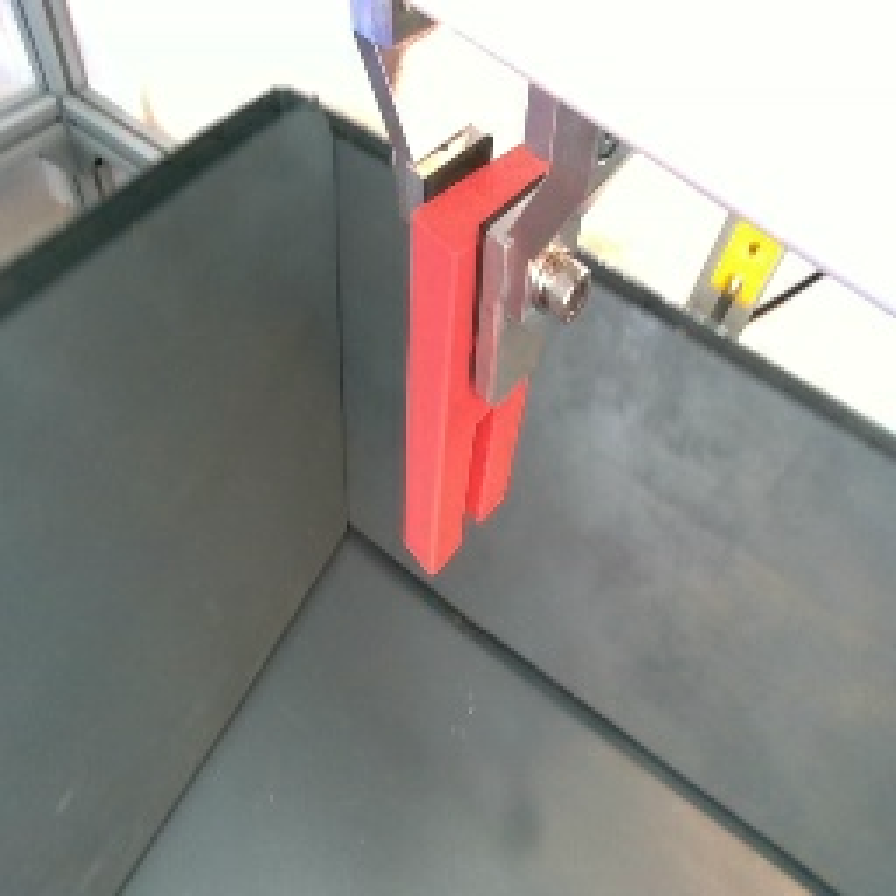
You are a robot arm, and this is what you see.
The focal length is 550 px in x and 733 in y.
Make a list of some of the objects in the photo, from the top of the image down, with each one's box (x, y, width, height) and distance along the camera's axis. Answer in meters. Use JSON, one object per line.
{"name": "dark gray bin", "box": [0, 94, 896, 802], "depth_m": 0.365}
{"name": "yellow metal bracket", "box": [686, 214, 98, 126], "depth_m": 0.383}

